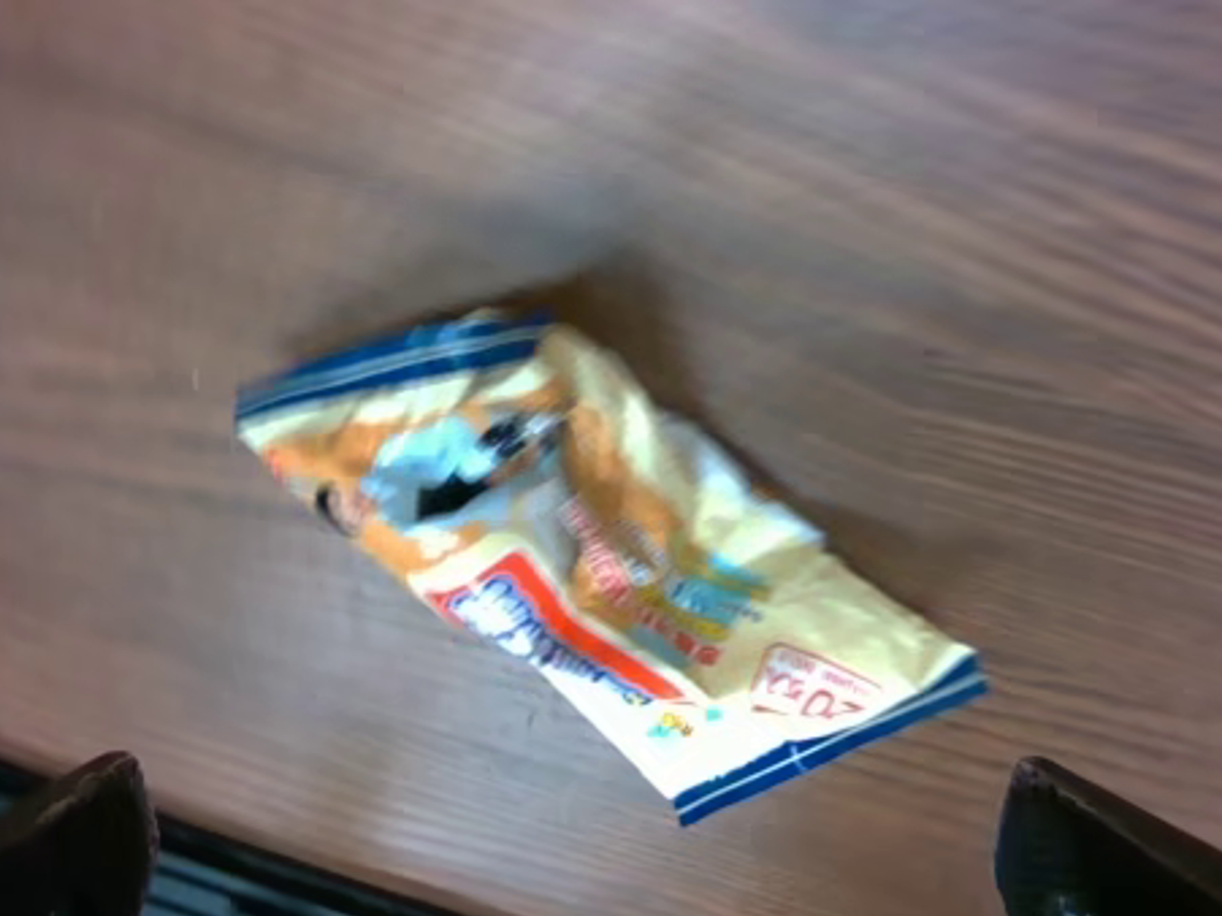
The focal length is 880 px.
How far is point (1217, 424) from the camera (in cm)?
26.6
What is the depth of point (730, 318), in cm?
27.5
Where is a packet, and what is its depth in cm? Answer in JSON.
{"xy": [472, 437], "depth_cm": 24.3}
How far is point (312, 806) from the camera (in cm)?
37.8
